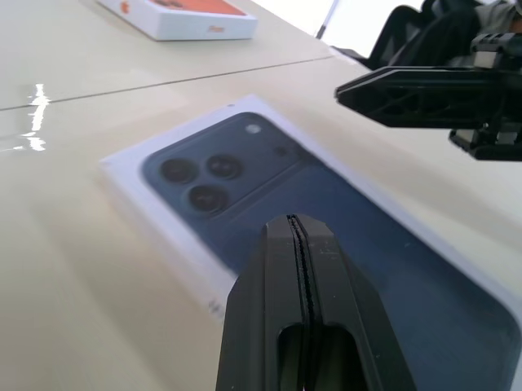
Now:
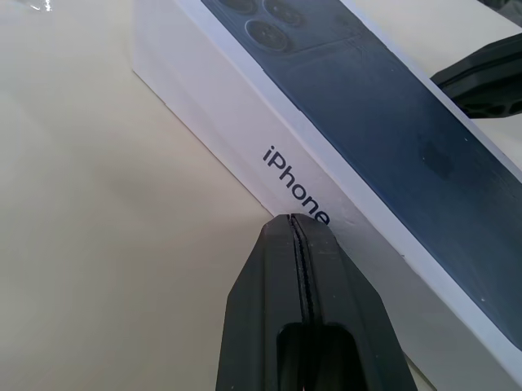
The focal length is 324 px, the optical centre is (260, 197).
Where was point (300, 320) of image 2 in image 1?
on the gripper
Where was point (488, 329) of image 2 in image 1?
out of view
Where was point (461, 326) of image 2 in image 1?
out of view
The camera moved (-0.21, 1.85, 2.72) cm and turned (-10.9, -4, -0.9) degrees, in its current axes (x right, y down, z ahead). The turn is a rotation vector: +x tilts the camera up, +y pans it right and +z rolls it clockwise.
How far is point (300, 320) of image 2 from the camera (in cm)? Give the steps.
Same point in image 1: it moves with the camera, so can't triangulate
Estimated depth ≈ 5.7 cm
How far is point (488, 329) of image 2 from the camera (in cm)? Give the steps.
Same point in image 1: out of view, so can't triangulate
Estimated depth ≈ 7.8 cm
